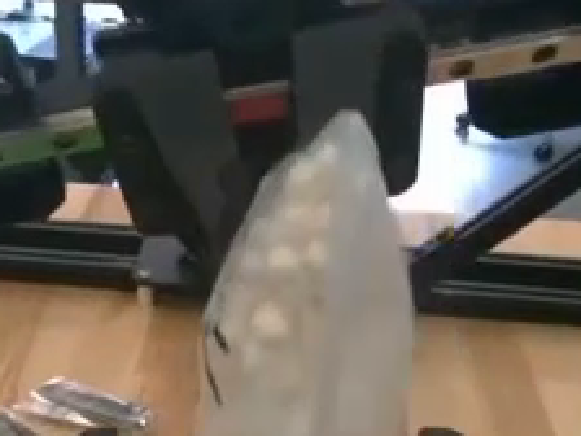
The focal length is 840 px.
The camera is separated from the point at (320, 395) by 12.3 cm.
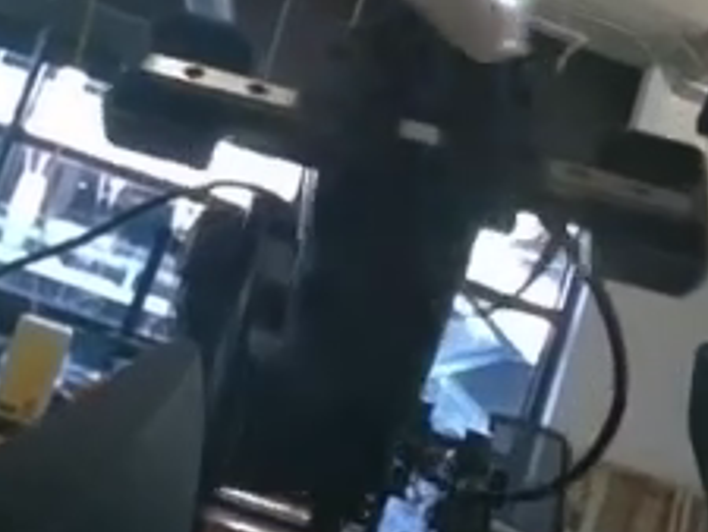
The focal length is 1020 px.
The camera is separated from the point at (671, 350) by 483.0 cm.
